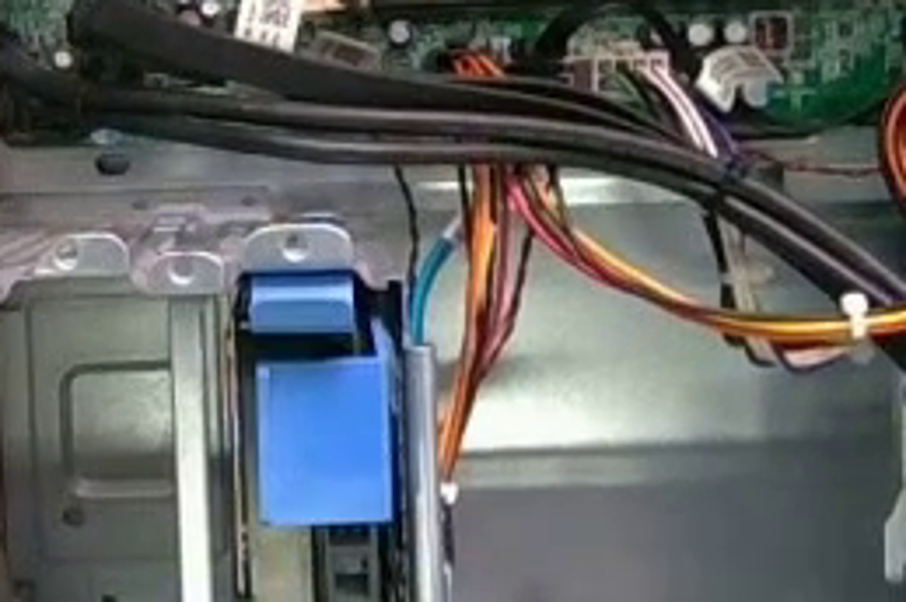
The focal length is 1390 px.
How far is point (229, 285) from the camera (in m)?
0.218
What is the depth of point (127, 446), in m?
0.374
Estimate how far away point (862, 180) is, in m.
0.354
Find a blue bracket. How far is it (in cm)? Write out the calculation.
Pixel: (327, 372)
Opposite edges: (319, 276), (329, 524)
Apparent size = √((329 − 319)² + (524 − 276)²) = 248 px
Physical size ≈ 4.0 cm
Distance from the camera = focal length × physical size / apparent size = 1390 × 4.0 / 248 = 22.4 cm
